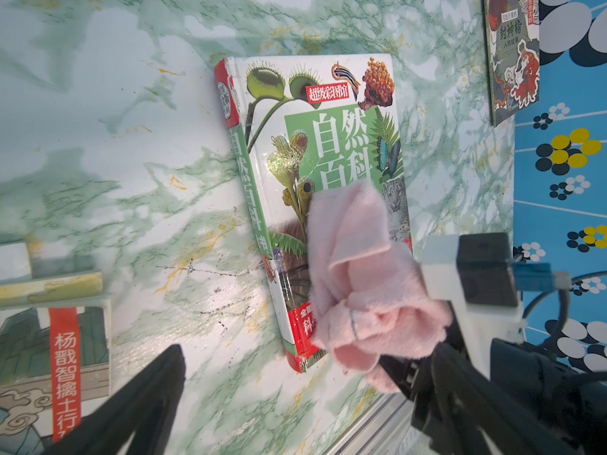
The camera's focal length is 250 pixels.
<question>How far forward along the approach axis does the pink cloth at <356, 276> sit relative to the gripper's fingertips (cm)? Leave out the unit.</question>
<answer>8.7</answer>
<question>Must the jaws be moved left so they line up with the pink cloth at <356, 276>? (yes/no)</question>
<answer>No</answer>
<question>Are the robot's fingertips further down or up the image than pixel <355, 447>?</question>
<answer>Up</answer>
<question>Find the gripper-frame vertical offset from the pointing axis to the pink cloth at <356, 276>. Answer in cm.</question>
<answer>down: 3.6</answer>
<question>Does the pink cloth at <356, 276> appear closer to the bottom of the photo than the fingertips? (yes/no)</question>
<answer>No</answer>
